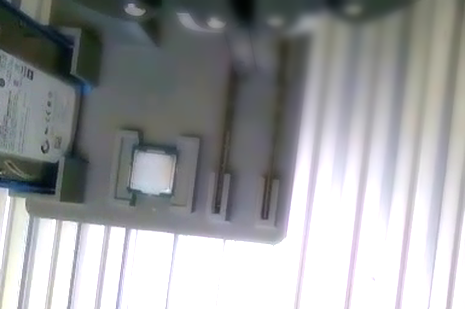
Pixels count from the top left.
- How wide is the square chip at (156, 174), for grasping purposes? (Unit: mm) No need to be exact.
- 32 mm
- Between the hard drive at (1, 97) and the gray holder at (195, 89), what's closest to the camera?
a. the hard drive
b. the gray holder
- a. the hard drive
